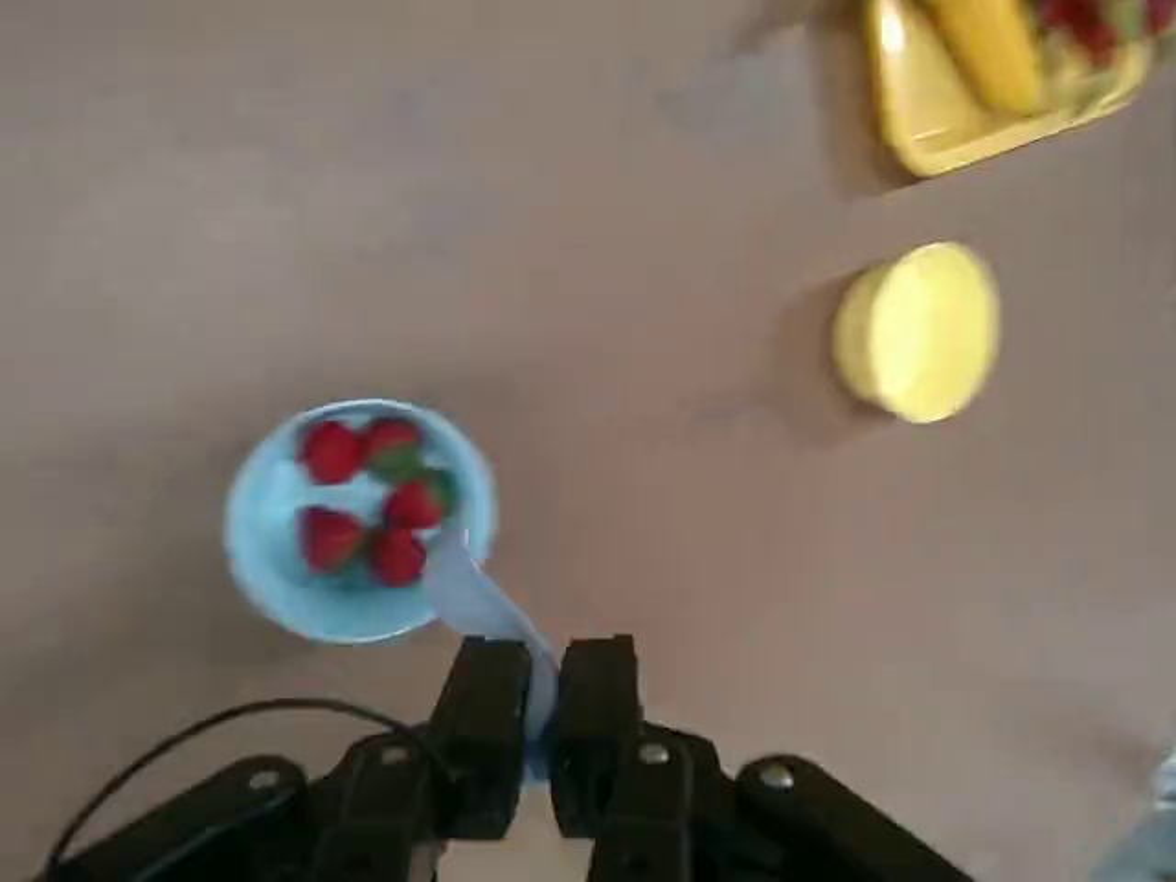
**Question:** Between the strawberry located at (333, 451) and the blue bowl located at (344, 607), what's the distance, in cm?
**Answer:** I get 8.2 cm.

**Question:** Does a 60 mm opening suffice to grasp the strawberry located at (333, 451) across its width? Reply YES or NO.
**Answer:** YES

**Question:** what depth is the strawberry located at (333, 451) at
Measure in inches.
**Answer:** Estimated at 13.2 in.

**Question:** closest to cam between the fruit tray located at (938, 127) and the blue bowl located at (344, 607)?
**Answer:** The nearer one is the blue bowl.

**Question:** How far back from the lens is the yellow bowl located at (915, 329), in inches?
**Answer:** 20.4 in from the camera.

